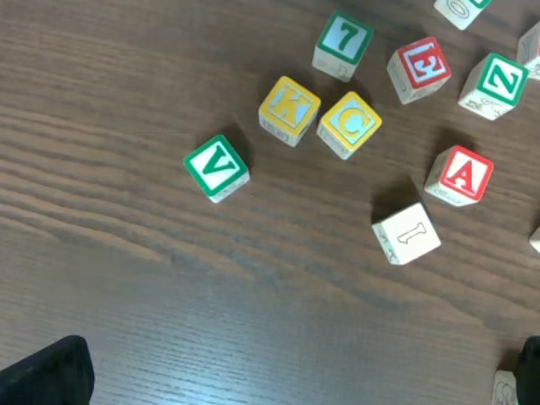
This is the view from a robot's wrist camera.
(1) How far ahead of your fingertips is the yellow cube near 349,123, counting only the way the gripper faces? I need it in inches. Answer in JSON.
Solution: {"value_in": 8.2}
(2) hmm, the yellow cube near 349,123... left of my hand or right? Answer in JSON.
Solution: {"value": "right"}
